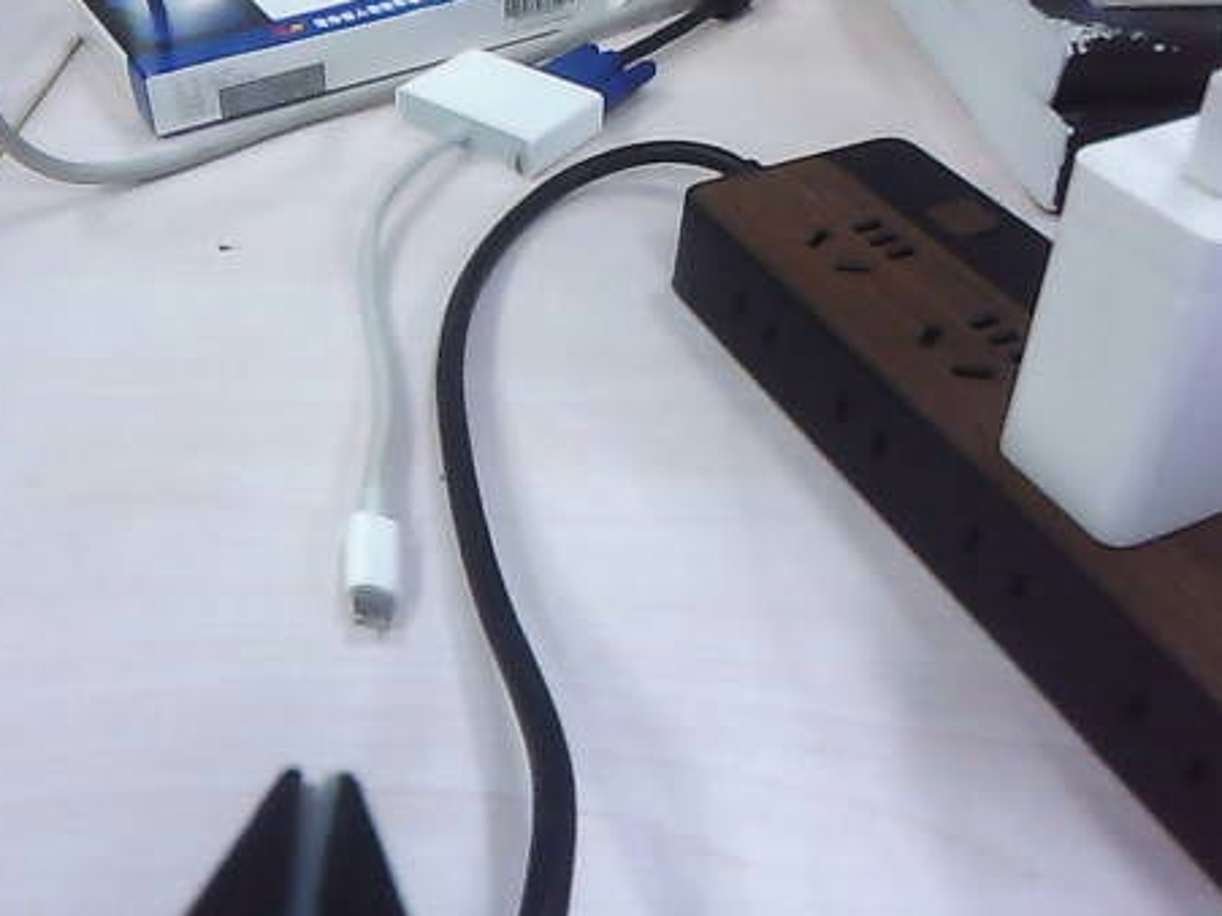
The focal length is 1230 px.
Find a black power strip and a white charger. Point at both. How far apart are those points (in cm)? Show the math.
Black power strip: pixel (903, 348), depth ≈ 27.1 cm
White charger: pixel (1147, 356), depth ≈ 20.3 cm
Offset across the image ≈ 1.4 cm
Depth offset = 27.1 - 20.3 = 6.8 cm
Distance = sqrt(offset across the image^2 + depth offset^2) = sqrt(1.4^2 + 6.8^2) = 6.9 cm
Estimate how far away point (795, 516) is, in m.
0.274
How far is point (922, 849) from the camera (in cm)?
21.3
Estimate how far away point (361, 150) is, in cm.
41.1
